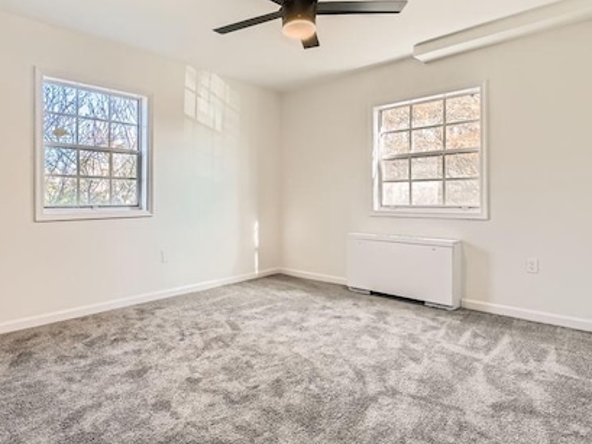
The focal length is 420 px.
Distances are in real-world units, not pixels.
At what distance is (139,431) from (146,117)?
3.07m

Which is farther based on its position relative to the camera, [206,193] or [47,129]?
[206,193]

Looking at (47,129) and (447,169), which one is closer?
(47,129)

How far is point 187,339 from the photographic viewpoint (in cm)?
317

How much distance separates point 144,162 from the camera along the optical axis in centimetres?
416

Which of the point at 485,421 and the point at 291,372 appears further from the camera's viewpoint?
the point at 291,372

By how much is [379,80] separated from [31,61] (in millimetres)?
3523

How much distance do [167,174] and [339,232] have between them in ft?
7.20

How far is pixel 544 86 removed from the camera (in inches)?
148

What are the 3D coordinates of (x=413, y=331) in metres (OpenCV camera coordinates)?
(0.90, 0.85, 3.52)

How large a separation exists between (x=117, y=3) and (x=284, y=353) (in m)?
2.84

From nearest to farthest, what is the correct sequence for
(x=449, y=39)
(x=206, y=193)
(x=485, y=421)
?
(x=485, y=421) → (x=449, y=39) → (x=206, y=193)

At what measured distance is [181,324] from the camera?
3.50m

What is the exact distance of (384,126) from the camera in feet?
16.1

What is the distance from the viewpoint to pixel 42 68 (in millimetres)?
3288

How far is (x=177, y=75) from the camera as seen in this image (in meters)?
4.38

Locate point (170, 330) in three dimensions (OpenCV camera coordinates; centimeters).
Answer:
(-101, 86, 335)

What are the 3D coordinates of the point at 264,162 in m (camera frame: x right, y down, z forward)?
(-0.44, -0.80, 5.60)

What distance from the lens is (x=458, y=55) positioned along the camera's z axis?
4.21 m

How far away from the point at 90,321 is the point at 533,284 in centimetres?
382

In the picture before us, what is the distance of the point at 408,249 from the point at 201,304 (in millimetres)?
2140

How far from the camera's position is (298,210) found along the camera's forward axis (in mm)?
5680

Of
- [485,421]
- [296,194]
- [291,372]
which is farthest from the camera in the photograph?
[296,194]
